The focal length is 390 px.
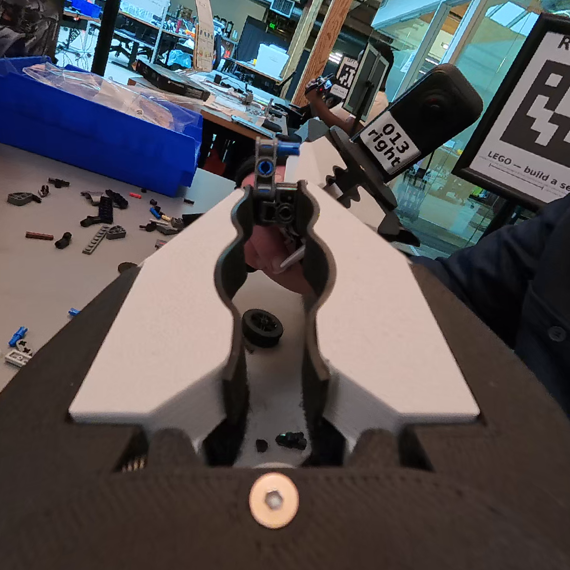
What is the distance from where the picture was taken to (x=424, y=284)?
0.295 feet

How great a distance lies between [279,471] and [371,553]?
0.54 inches

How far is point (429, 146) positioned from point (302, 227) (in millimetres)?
186

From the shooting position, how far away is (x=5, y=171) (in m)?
0.457

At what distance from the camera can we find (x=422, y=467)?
6.3 cm

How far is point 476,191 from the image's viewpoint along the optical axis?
14.825ft

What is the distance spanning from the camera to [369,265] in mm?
95

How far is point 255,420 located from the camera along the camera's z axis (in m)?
0.317

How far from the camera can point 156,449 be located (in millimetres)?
61

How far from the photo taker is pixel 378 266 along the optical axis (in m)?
0.094

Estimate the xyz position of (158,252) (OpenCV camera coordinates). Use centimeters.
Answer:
(-3.1, -0.9, 9.7)

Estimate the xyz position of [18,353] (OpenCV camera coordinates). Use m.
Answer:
(-0.179, 0.043, 0.270)

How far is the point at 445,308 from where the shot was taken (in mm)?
84

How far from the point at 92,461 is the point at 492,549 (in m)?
0.053

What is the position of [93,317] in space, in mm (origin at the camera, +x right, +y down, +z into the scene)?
(-39, 6, 81)

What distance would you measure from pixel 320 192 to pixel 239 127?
167.5 centimetres

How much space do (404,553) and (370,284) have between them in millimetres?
50

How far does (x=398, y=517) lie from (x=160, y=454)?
0.108ft
